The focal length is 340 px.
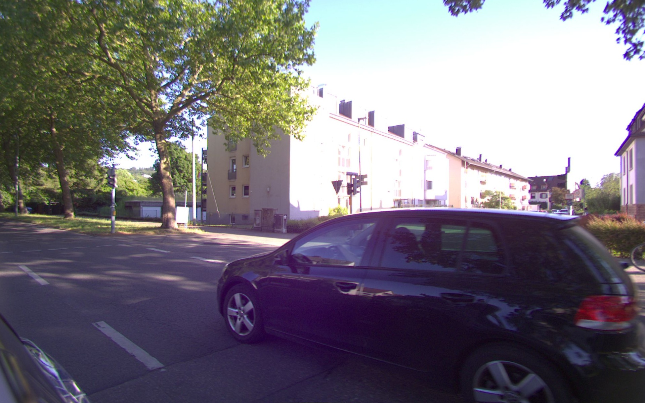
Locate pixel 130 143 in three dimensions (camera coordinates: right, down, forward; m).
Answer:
(-16.16, -4.79, 29.00)

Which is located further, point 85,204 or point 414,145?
point 85,204

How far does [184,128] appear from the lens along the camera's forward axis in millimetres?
23936

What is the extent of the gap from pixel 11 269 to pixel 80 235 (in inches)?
388

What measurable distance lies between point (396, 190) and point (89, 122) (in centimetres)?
3304

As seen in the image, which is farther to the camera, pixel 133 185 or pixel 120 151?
pixel 133 185

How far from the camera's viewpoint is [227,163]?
32.7 meters

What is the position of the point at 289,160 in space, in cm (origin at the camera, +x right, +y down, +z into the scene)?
(-211, -296, 2556)

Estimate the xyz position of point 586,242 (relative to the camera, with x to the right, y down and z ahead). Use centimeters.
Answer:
(161, 25, 201)

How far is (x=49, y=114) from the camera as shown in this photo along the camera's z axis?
25329mm

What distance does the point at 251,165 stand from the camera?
28.4m

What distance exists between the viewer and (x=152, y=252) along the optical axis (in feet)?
33.3

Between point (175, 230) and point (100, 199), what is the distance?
149 feet

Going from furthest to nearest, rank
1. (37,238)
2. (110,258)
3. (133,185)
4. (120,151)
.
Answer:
(133,185) > (120,151) > (37,238) > (110,258)

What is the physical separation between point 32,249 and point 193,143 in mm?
16832

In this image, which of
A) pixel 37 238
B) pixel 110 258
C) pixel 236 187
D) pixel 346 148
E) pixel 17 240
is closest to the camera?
pixel 110 258

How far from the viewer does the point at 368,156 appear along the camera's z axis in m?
36.6

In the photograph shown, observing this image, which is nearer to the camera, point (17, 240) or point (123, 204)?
point (17, 240)

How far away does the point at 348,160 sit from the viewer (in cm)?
3404

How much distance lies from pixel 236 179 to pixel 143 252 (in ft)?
72.5

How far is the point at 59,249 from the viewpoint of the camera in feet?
34.8

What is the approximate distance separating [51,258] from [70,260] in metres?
0.68

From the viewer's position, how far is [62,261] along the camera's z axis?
8302mm
